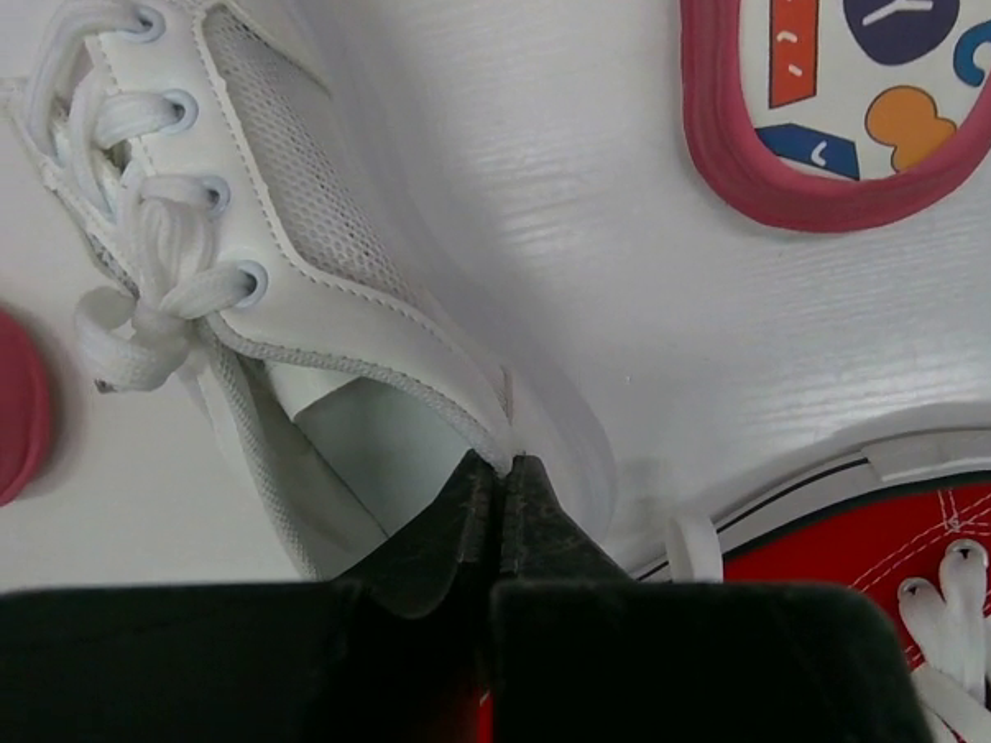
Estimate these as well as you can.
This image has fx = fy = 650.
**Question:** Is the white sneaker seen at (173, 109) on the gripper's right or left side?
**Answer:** Left.

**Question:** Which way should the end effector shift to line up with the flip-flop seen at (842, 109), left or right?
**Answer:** Right.

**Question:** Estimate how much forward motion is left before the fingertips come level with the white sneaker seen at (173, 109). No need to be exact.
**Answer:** Roughly 5 cm.

